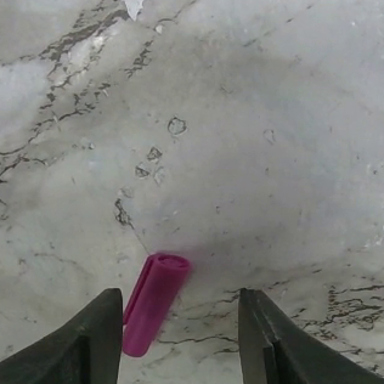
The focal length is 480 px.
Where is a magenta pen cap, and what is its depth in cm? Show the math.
Location: (152, 299)
Endpoints: (131, 293), (167, 312)
Size in pixels = sqrt((167 - 131)^2 + (312 - 293)^2) = 41 px
True size: about 1.5 cm
Distance = focal length * true size / size in pixels = 480 * 1.5 / 41 = 17.6 cm
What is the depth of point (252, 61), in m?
0.137
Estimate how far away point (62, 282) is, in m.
0.178
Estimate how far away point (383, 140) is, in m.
0.138
